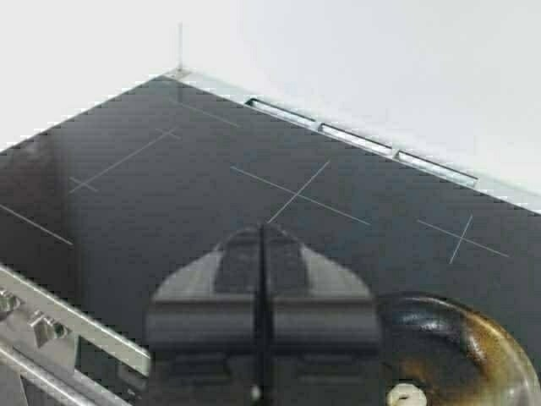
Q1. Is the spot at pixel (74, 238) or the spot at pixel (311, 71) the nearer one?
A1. spot at pixel (74, 238)

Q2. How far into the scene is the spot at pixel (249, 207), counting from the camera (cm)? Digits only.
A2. 74.3

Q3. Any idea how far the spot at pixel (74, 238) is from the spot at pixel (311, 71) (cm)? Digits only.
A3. 49.2

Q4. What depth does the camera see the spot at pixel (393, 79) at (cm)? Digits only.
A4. 88.6

